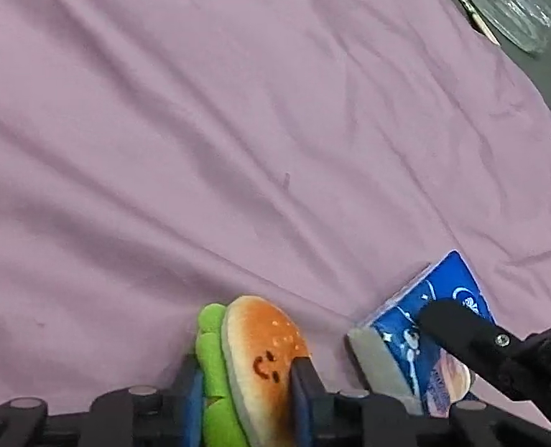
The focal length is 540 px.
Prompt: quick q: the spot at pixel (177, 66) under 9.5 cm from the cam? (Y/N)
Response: N

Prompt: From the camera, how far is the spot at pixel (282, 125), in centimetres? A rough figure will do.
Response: 23

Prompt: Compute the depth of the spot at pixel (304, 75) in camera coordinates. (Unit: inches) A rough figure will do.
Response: 10

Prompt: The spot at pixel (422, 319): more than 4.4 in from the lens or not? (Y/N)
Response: Y

